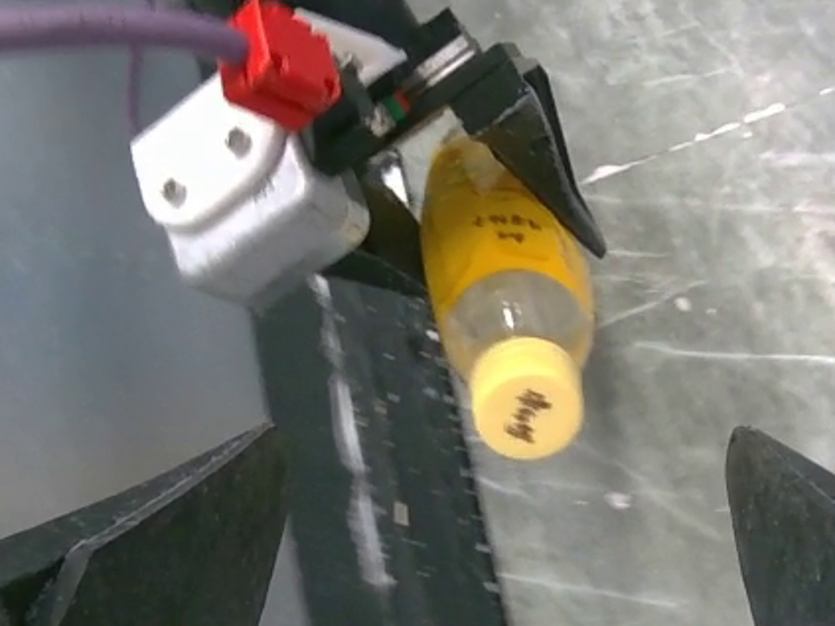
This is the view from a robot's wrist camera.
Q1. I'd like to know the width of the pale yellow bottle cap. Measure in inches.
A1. 1.1 inches

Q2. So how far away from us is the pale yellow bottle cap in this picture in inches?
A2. 7.8 inches

